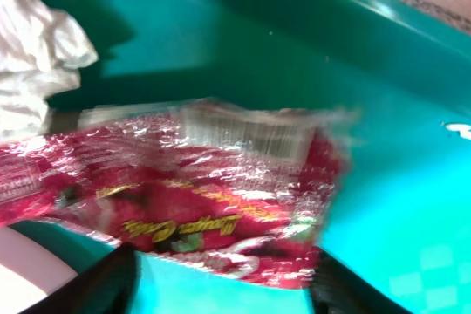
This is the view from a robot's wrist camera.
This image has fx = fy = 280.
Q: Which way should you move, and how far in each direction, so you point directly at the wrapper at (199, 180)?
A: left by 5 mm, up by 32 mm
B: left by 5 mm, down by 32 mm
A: A
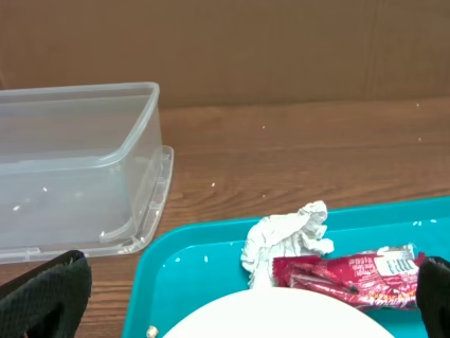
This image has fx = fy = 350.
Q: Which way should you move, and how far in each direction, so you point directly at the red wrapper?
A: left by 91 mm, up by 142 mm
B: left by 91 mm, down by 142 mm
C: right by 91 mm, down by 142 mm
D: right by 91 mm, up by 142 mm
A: C
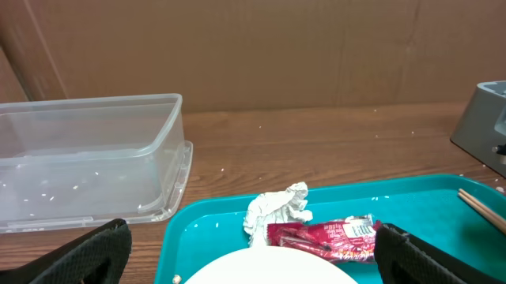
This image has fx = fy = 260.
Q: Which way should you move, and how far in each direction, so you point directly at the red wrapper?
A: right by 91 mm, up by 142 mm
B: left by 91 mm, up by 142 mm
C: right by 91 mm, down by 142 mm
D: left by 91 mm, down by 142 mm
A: C
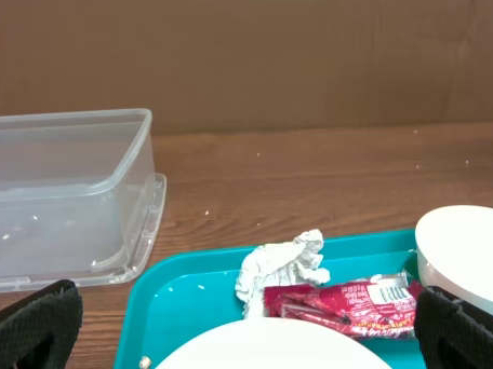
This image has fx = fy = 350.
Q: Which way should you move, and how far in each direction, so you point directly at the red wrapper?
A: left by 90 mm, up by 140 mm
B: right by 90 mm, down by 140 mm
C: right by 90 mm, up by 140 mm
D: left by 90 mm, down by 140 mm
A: B
